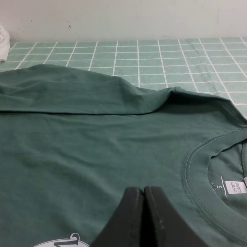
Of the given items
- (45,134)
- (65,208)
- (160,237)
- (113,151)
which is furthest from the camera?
(45,134)

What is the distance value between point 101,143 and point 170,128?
0.096 meters

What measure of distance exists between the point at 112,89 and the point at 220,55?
0.935ft

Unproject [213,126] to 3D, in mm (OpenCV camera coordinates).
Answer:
(124, 4, 424)

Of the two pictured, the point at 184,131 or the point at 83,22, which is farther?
the point at 83,22

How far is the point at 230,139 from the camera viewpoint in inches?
15.20

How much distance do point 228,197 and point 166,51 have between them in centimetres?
44.0

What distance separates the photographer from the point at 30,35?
76.7cm

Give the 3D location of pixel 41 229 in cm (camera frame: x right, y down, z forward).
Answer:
(-7.7, 9.9, 29.2)

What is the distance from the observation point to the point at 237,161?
360 mm

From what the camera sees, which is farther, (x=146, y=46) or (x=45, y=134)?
(x=146, y=46)

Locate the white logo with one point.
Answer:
(61,242)

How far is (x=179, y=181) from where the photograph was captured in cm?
33.5

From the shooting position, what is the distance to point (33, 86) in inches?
20.29

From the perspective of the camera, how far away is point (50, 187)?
1.107ft

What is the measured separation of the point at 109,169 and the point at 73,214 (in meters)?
0.071

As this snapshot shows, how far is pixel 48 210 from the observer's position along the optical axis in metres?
0.310

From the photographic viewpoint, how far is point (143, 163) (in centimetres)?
36.3
